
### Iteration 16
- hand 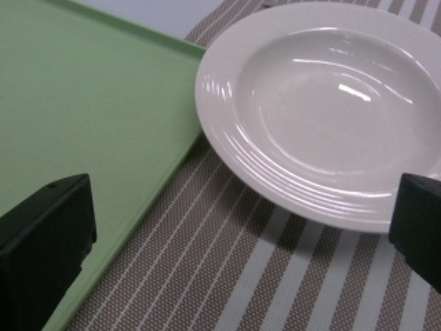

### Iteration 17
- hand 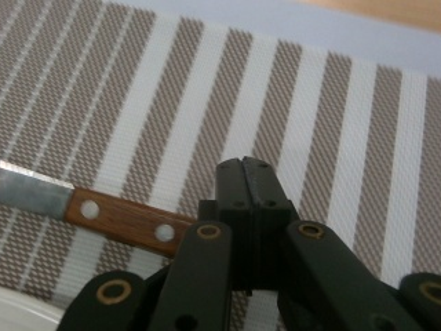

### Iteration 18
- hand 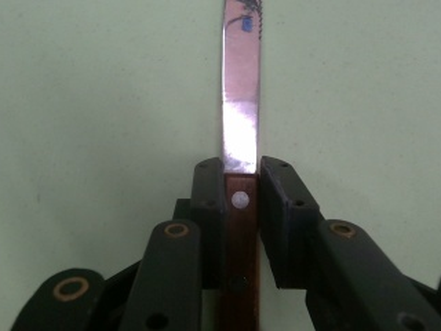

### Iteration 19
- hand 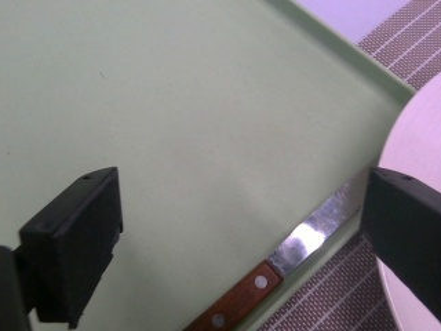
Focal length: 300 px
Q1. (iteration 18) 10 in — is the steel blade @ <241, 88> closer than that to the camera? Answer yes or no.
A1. yes

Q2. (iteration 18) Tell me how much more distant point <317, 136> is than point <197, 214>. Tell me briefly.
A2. 1.8 in, approximately.

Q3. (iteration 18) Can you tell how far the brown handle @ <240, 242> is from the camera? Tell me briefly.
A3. About 3.5 in from the camera.

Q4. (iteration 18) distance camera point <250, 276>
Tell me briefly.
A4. 3.5 in from the camera.

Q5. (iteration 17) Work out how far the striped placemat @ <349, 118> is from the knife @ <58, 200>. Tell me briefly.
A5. ~4.7 in

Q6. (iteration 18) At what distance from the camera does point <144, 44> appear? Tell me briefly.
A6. 4.9 in, roughly.

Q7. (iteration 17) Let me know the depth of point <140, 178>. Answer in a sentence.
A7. It's roughly 4.5 in from the lens.

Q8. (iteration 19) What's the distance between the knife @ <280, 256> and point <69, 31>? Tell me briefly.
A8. Estimated: 8.4 in.

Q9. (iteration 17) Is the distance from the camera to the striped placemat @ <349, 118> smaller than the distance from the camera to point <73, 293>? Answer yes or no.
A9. no

